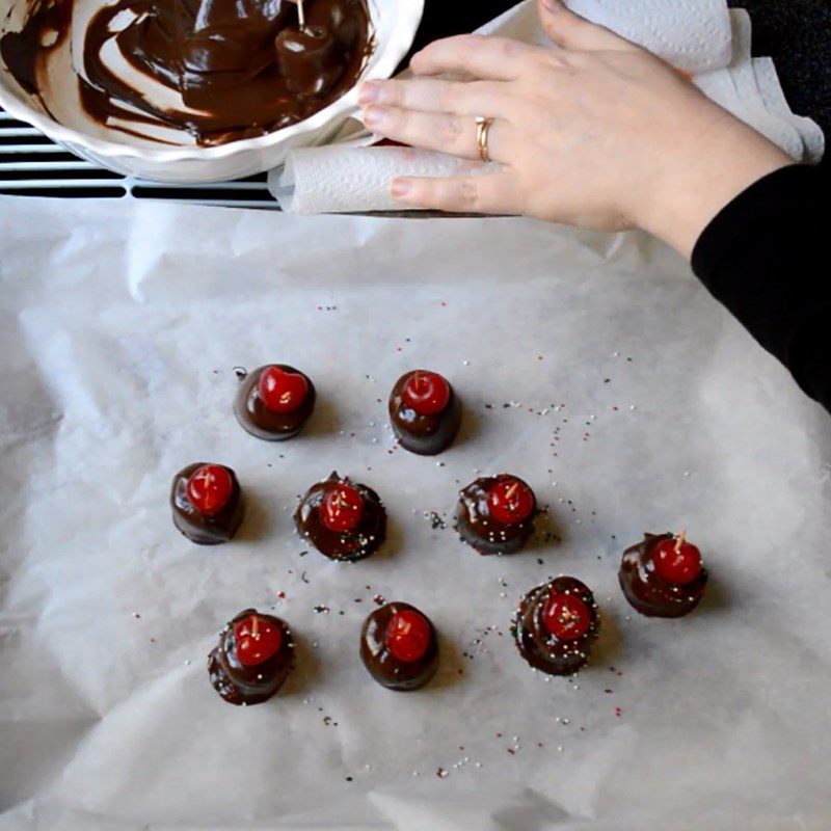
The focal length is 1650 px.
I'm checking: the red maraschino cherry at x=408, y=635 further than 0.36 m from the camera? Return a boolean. True
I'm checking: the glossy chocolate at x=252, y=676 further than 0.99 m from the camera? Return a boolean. False
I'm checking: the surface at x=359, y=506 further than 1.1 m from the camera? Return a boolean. False
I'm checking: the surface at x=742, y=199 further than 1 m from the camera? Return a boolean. False
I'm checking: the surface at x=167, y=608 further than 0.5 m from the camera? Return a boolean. True
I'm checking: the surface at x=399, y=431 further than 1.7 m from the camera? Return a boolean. False
